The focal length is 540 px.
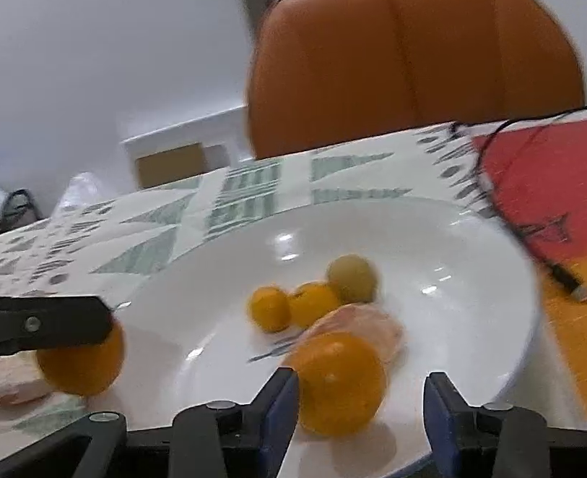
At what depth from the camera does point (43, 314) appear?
156 millimetres

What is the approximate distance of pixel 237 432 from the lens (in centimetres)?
9.6

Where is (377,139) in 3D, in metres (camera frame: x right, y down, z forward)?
(0.079, -0.095, 0.504)

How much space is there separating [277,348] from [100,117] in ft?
5.608

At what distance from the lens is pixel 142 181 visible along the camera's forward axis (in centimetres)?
180.0

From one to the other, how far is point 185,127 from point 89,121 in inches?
14.41

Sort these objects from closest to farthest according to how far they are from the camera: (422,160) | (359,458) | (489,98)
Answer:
1. (359,458)
2. (422,160)
3. (489,98)

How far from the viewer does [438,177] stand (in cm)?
39.1

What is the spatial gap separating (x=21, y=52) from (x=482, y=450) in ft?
6.575

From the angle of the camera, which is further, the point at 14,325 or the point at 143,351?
the point at 143,351

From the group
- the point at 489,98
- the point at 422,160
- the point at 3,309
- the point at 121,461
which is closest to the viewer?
the point at 121,461

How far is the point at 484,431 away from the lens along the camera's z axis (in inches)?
3.57

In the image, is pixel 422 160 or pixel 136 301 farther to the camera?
pixel 422 160

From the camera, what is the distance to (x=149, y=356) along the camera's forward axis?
0.849 feet

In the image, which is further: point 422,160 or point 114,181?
point 114,181

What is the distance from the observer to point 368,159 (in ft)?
1.510

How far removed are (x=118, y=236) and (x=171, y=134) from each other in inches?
52.89

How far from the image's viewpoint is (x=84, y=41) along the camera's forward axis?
1646 mm

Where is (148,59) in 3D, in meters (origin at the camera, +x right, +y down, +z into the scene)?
(-0.487, -0.584, 1.664)

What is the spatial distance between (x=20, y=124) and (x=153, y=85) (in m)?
0.564

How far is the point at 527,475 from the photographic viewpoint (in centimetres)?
6.6

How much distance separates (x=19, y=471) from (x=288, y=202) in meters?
0.357

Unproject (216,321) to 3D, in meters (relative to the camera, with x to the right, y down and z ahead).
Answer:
(-0.043, 0.045, 0.291)
